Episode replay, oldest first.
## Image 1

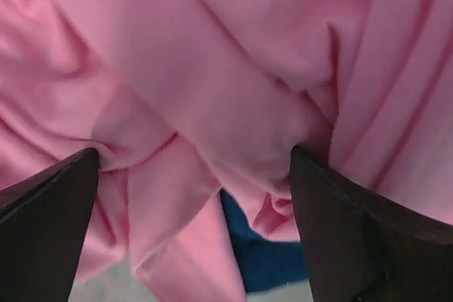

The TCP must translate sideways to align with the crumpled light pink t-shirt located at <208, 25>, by 0.006 m to the right.
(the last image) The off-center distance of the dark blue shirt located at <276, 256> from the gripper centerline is 0.038 m to the right.
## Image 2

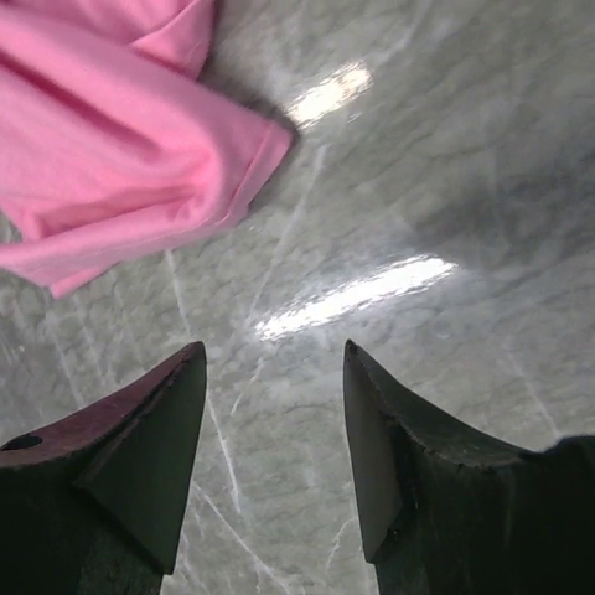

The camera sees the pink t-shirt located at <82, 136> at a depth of 0.182 m.
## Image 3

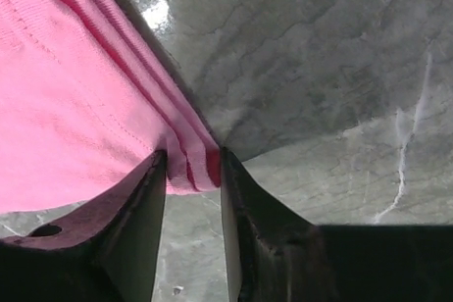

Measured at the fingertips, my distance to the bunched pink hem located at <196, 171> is 0.005 m.
